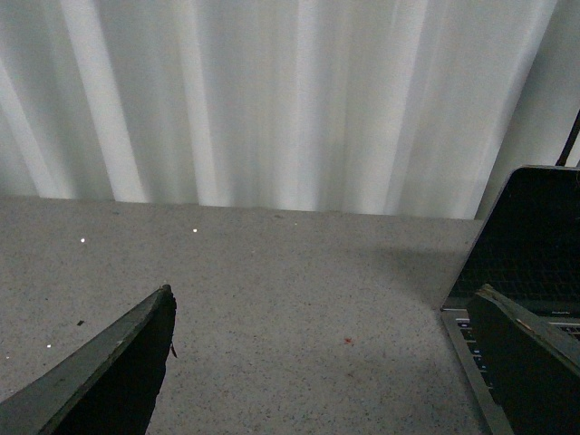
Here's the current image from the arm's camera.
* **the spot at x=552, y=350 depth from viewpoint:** 7.4 cm.
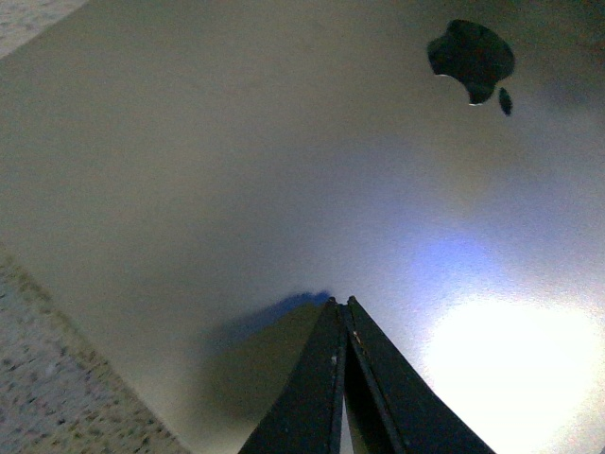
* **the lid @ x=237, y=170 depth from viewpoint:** 11.3 cm.
